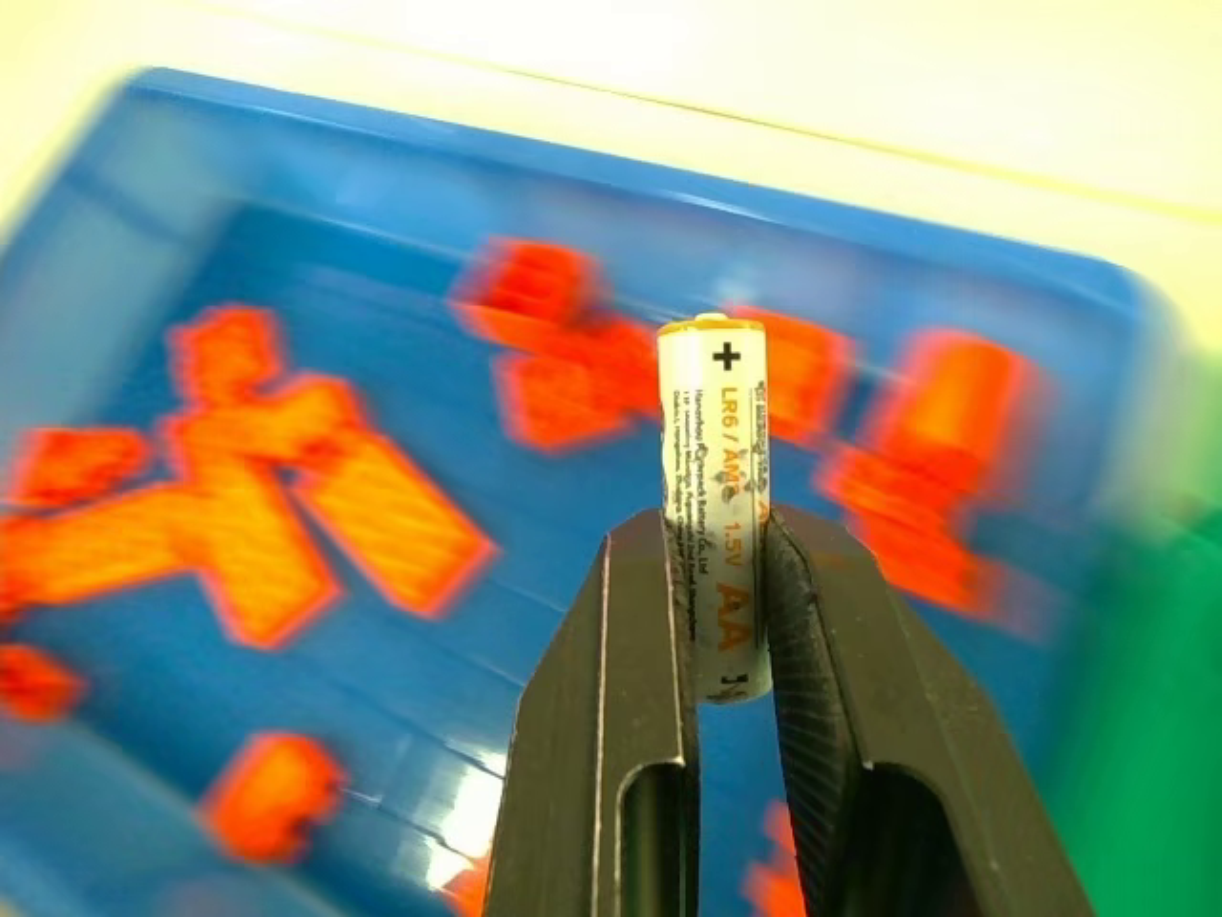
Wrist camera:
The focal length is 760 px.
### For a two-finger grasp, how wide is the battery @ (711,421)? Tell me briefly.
About 1.2 centimetres, judging by the image.

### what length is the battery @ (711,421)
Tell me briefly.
I'd say 4.6 centimetres.

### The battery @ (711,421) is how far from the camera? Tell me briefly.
Approximately 8.8 centimetres.

